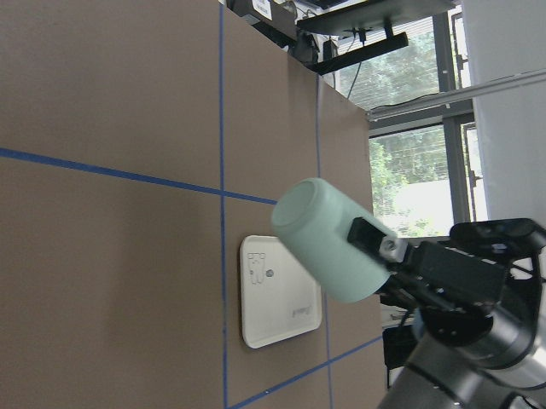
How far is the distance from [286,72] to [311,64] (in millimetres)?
276

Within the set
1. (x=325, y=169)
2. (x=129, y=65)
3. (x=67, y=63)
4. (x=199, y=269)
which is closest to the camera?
(x=67, y=63)

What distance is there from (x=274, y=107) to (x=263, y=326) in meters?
0.501

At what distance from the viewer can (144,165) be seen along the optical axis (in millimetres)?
621

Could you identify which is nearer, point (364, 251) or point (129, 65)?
point (364, 251)

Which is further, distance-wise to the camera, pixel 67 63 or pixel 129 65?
pixel 129 65

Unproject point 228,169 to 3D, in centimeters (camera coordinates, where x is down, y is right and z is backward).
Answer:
(-7.4, -8.9, -78.7)

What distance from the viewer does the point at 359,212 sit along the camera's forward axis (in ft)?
1.042

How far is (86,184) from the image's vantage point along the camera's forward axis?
540 mm

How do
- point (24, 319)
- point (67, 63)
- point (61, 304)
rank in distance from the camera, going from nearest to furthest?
point (24, 319) → point (61, 304) → point (67, 63)

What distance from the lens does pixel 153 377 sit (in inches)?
23.59

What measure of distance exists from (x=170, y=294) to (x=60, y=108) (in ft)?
1.040

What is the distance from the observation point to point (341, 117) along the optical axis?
126.1cm

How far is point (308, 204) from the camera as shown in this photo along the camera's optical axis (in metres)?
0.309

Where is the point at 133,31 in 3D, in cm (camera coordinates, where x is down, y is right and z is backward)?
(-27.7, -22.1, -62.8)

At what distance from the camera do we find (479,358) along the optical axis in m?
0.353

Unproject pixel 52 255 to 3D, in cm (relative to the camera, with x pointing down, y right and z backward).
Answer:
(6.1, -27.5, -49.4)

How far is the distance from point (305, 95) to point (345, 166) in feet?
0.936

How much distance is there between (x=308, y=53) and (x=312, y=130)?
1.001ft

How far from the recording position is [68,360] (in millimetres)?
498

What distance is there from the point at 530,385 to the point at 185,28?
727 mm

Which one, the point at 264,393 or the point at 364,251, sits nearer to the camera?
the point at 364,251

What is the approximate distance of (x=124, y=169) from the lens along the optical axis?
59.1 centimetres
